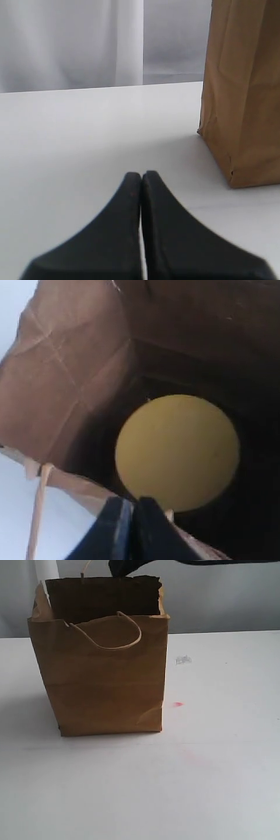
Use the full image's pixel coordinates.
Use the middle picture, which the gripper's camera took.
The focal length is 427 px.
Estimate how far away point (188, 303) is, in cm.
28.5
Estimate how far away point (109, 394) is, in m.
0.383
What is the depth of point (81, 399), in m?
0.347
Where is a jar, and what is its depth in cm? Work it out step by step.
Location: (177, 465)
Edges: (120, 428), (233, 475)
Size in the image = √((233 - 120)² + (475 - 428)²) = 122 px
Physical size ≈ 8.8 cm
Distance = focal length × physical size / size in the image = 427 × 8.8 / 122 = 30.8 cm
